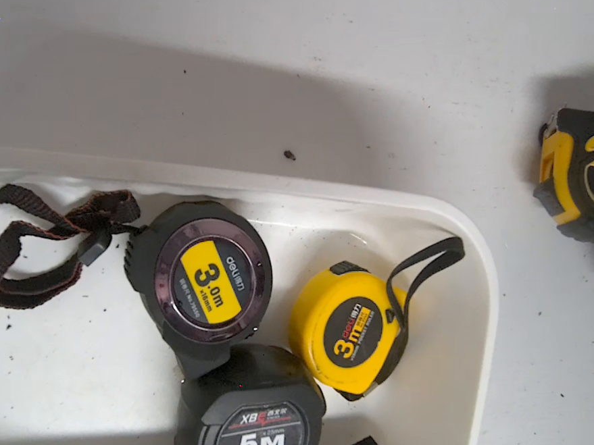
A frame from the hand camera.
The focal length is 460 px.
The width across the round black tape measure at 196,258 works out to 5.5 cm.
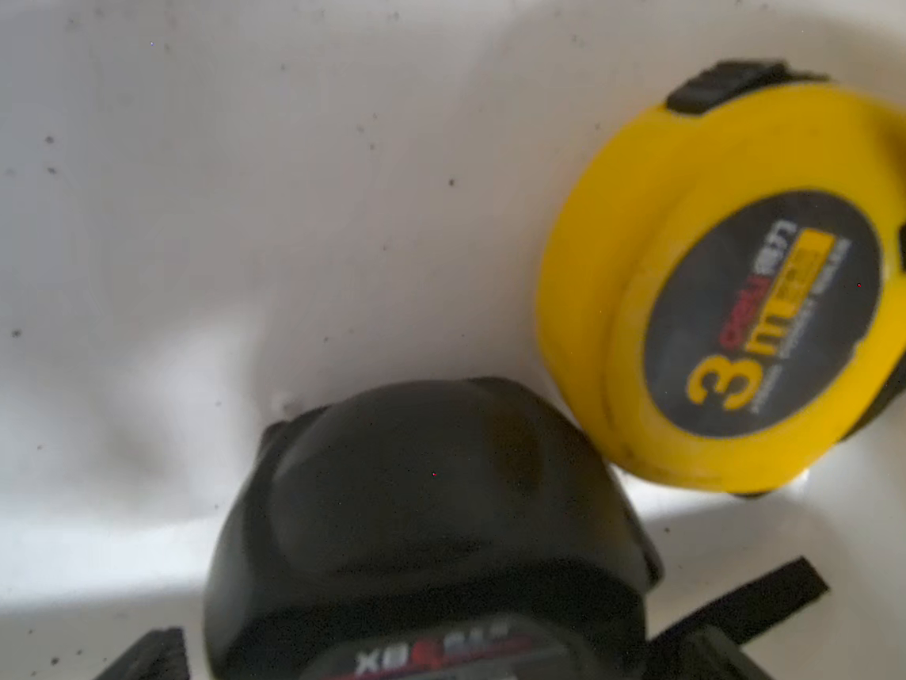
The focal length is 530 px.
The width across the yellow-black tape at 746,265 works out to 5.4 cm.
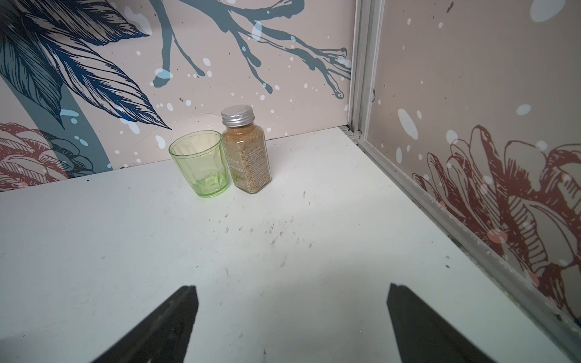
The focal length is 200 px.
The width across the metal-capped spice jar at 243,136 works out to 5.8 cm.
